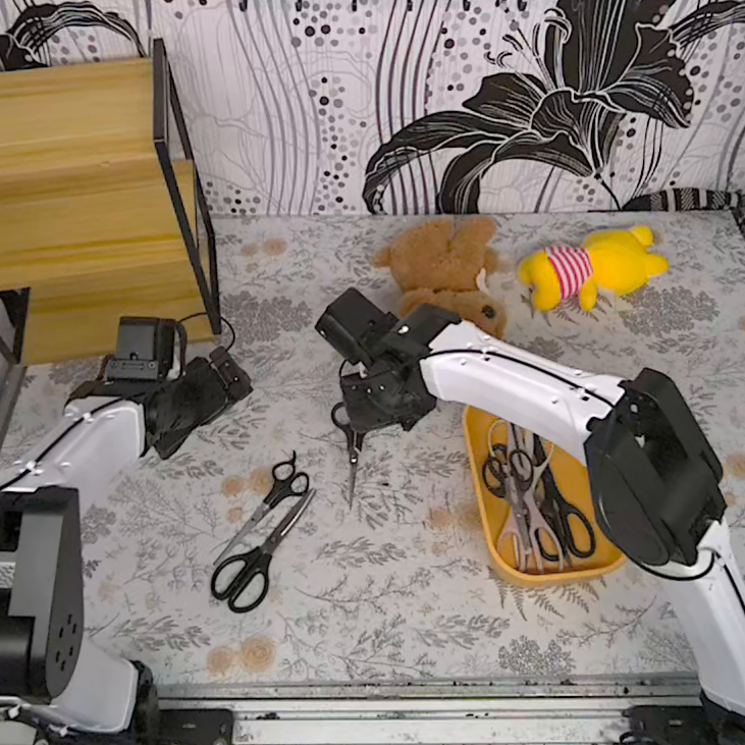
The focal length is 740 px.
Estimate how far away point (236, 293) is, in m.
1.15
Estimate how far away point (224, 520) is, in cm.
91.5
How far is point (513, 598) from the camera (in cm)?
85.0
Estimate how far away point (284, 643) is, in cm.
82.4
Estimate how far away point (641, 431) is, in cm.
61.2
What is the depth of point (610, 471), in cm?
52.9
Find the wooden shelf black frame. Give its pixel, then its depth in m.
(91, 237), 1.031 m
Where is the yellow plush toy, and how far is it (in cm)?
(583, 279), 108.4 cm
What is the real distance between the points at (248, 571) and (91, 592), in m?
0.18
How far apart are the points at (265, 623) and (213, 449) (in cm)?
23.2
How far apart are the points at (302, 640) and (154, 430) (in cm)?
31.6
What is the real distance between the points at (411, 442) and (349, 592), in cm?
20.3
